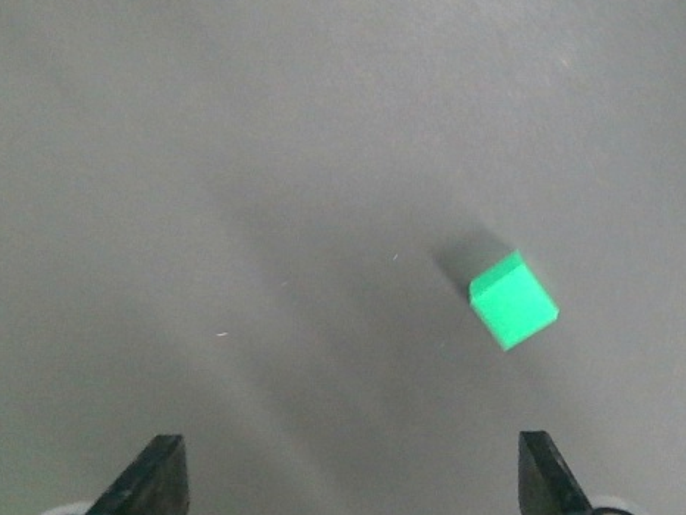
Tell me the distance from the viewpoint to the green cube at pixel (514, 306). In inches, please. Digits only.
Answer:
12.3
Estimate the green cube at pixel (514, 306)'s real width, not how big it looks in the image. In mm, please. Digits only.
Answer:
36
